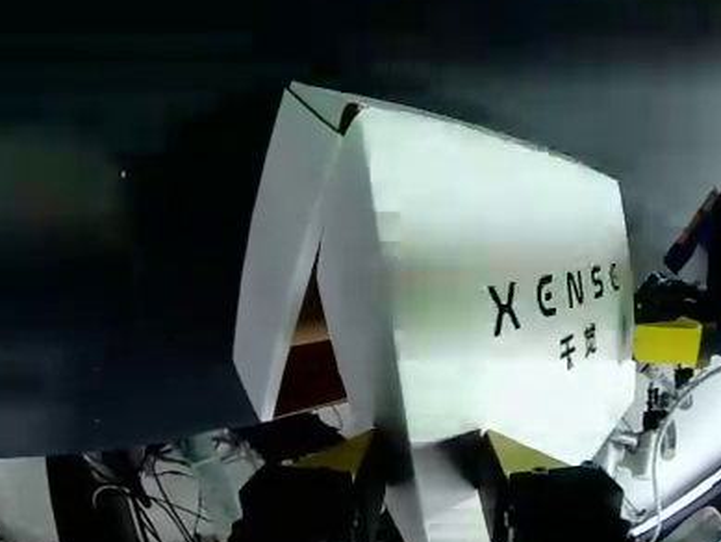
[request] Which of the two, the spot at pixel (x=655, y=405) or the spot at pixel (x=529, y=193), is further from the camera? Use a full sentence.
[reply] Of the pair the spot at pixel (x=655, y=405) and the spot at pixel (x=529, y=193), the one farther out is the spot at pixel (x=655, y=405).
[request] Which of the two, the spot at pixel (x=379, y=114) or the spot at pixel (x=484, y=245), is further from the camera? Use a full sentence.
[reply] Of the pair the spot at pixel (x=379, y=114) and the spot at pixel (x=484, y=245), the one farther out is the spot at pixel (x=484, y=245).
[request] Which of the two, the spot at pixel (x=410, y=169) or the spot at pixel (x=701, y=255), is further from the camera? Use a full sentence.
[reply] Of the pair the spot at pixel (x=410, y=169) and the spot at pixel (x=701, y=255), the one farther out is the spot at pixel (x=701, y=255).
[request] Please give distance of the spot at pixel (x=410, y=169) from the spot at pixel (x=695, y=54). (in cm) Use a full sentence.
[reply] The estimated distance from the spot at pixel (x=695, y=54) to the spot at pixel (x=410, y=169) is 32.6 centimetres.
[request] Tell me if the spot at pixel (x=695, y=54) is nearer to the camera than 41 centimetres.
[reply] yes
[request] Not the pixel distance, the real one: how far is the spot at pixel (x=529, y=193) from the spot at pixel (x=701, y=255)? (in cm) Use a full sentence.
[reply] The distance of the spot at pixel (x=529, y=193) from the spot at pixel (x=701, y=255) is about 454.1 centimetres.
